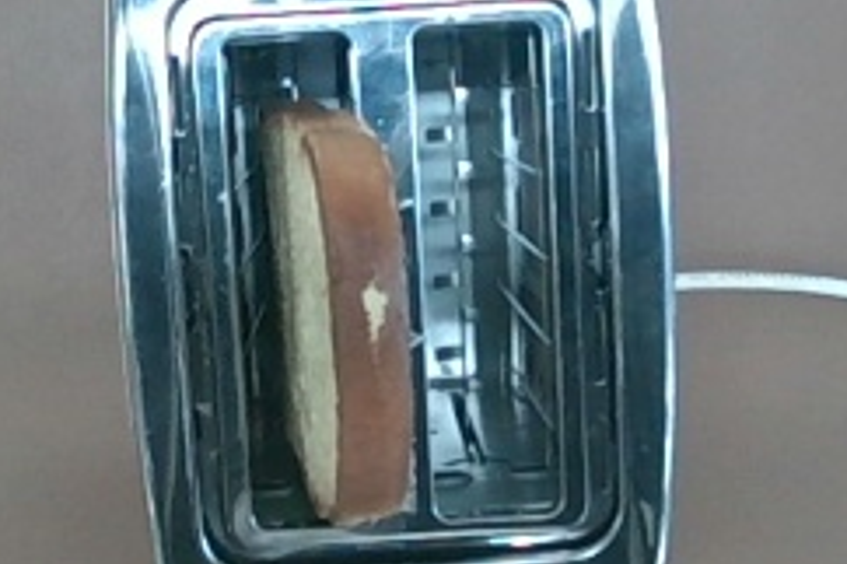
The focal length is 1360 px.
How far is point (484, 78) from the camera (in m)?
0.400
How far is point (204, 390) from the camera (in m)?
0.380
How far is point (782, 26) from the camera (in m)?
0.548
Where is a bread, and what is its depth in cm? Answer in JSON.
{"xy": [334, 211], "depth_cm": 32.2}
